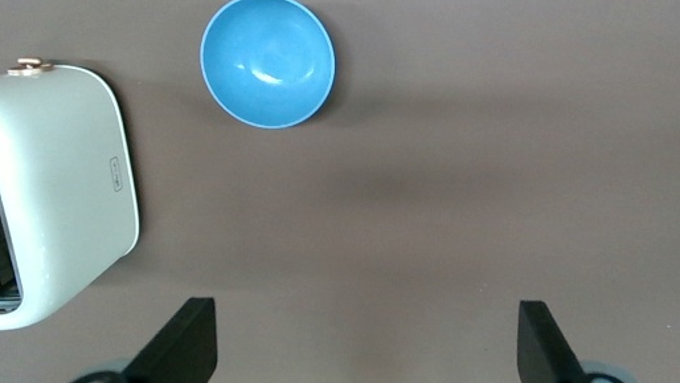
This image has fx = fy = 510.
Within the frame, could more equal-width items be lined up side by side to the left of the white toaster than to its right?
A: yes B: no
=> B
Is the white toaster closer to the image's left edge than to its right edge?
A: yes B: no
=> A
